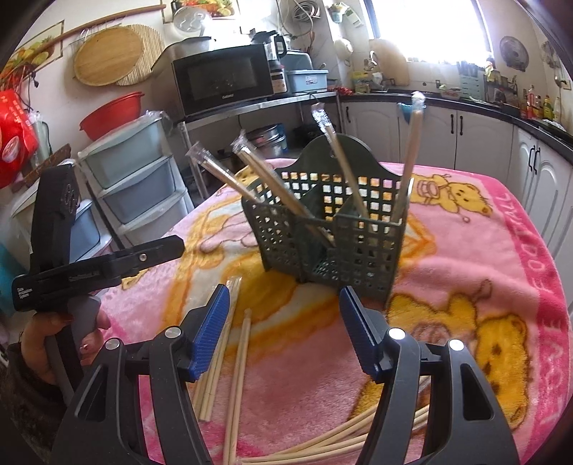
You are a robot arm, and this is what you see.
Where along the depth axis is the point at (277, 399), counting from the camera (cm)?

Approx. 15.7 cm.

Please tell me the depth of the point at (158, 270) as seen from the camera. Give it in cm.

Approx. 35.3 cm.

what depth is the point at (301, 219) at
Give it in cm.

Approx. 21.4 cm.

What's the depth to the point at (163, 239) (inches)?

Approx. 5.8 in.

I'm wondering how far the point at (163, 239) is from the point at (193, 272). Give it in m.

Approx. 0.198 m.

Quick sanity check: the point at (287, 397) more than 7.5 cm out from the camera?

Yep.

